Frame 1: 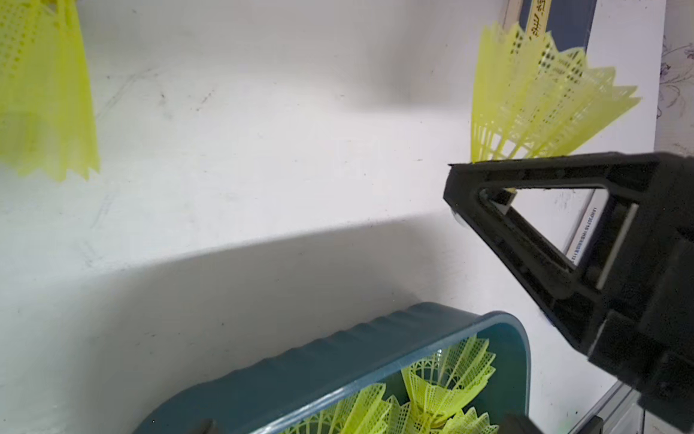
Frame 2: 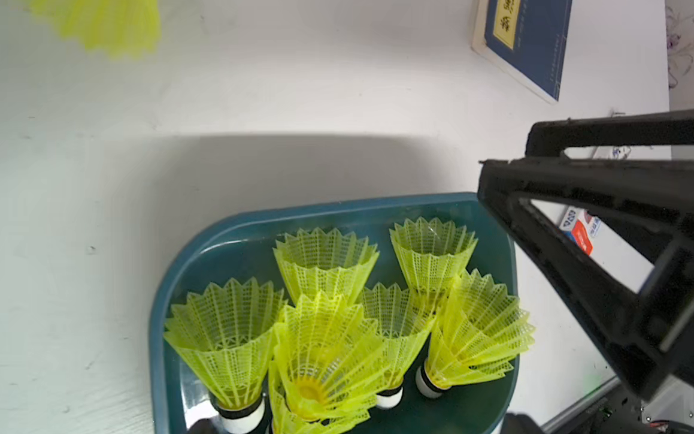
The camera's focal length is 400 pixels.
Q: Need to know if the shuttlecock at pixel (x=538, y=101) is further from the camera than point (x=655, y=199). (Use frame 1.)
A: yes
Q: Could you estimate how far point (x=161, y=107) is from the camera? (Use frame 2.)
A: 23.1 cm
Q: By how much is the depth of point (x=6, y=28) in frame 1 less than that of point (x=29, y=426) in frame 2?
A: 10.4 cm
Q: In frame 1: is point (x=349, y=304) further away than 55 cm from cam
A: no
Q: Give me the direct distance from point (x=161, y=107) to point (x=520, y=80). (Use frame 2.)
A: 32.4 cm
